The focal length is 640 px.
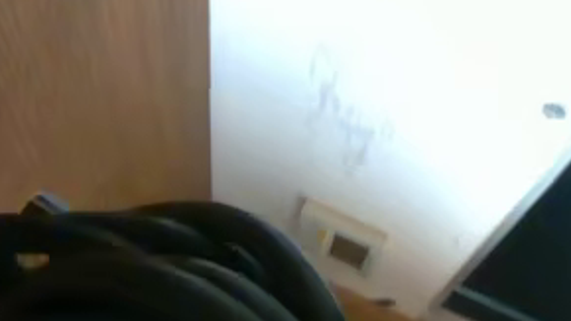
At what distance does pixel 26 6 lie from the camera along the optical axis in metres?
0.389

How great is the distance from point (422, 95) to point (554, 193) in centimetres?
20.9

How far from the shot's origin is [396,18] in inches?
21.23

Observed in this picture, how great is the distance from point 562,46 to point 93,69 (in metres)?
0.354

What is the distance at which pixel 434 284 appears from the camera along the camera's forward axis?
2.928 feet

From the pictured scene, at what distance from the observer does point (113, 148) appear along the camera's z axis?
0.579 metres

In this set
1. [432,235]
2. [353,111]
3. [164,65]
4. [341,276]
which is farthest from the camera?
[341,276]

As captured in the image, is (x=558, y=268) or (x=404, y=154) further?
(x=558, y=268)

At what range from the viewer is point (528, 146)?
58.5 centimetres

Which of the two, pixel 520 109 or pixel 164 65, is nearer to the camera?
pixel 520 109

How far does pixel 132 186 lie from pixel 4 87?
265 mm

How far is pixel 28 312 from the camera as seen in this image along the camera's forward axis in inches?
4.11

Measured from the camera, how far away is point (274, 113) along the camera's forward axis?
73.1 cm

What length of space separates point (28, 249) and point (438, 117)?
54.1 cm

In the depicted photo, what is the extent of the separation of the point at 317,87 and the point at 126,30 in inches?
8.51

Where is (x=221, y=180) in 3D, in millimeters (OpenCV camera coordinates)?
(-87, 29, 919)

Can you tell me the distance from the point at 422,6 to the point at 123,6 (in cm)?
23.0

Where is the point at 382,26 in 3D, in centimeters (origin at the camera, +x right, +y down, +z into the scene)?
(8.6, -11.6, 55.5)

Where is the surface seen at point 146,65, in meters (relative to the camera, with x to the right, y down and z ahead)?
(-0.115, -0.080, 0.567)

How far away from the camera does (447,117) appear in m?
0.607

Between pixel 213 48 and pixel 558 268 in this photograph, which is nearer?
pixel 213 48

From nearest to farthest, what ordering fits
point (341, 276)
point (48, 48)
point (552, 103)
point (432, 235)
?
point (48, 48), point (552, 103), point (432, 235), point (341, 276)

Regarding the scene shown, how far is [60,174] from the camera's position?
50.8cm
